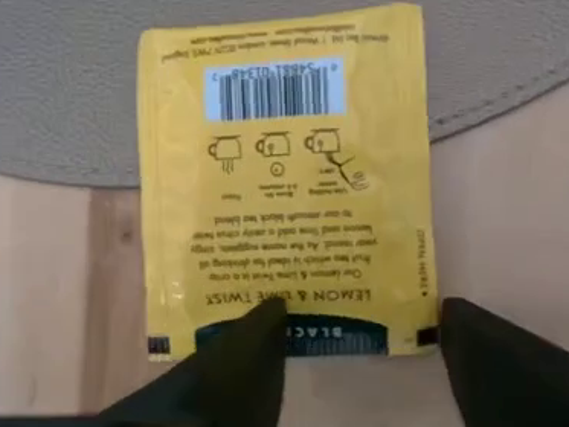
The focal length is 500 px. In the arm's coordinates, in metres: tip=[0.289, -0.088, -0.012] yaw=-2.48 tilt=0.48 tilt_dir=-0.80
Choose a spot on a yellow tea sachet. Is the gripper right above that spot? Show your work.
Yellow tea sachet: pixel (281, 171)
Spot straight below the gripper: (368, 322)
Gap right in the image ≈ -0.018 m
Gap up in the image ≈ 0.031 m
Image right, in the arm's axes = (cos(yaw), sin(yaw)) = (cos(-2.48), sin(-2.48)) = (-0.789, -0.614)
Image up, in the arm's axes = (-sin(yaw), cos(yaw)) = (0.614, -0.789)
Move = gap right × image right + gap up × image up = -0.018 × (-0.789, -0.614) + 0.031 × (0.614, -0.789) = (0.033, -0.013) m
Target = tip + move = (0.289, -0.088) + (0.033, -0.013) = (0.322, -0.101) m
Distance to move = √(0.033² + (-0.013)²) = 0.035 m
Lined up (within 0.02 m)? 0.035 ≥ 0.02, so no
